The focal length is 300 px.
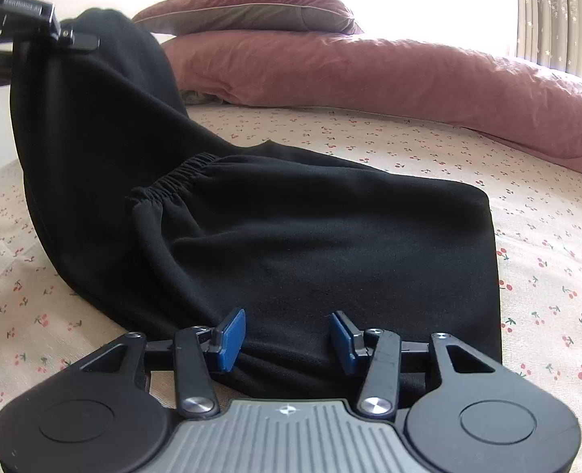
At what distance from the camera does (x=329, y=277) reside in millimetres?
176

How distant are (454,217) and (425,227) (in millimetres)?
31

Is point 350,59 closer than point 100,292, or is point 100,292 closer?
point 100,292

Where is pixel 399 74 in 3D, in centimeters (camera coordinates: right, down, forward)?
(20.0, -29.9, 47.4)

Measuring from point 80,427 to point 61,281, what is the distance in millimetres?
217

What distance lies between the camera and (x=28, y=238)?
256 mm

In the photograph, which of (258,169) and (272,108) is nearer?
(258,169)

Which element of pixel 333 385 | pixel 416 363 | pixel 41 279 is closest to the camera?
pixel 416 363

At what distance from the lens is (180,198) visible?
212mm

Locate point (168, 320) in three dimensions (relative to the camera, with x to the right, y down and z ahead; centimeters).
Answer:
(-6.6, 4.5, 15.0)

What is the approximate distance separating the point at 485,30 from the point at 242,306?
2559 millimetres

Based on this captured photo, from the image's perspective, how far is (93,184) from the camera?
0.650ft

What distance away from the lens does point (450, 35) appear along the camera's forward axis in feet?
5.51

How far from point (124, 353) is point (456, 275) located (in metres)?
0.20

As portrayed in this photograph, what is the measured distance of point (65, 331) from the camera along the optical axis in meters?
0.16

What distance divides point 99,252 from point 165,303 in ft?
0.29

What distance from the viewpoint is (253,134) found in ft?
1.52

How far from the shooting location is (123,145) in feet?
0.71

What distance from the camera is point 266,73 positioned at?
542 mm

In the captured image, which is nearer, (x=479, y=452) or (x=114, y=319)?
(x=479, y=452)

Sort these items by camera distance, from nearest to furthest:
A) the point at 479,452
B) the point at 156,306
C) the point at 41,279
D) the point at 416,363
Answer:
1. the point at 479,452
2. the point at 416,363
3. the point at 156,306
4. the point at 41,279

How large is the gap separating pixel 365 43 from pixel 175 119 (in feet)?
1.46

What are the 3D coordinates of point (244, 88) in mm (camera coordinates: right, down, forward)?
(-98, -316, 585)
